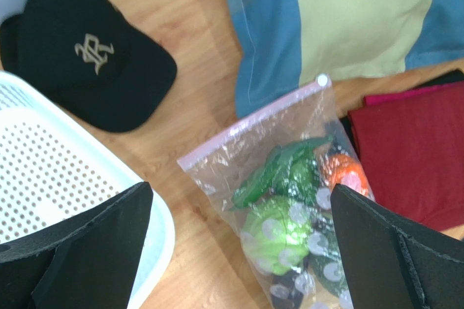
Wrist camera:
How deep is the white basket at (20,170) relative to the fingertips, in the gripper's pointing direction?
Approx. 7.4 in.

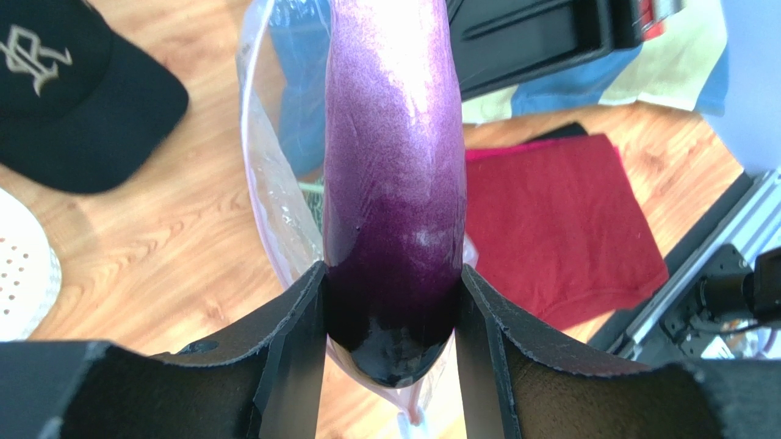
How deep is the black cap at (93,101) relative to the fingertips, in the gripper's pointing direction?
Approx. 9.4 in.

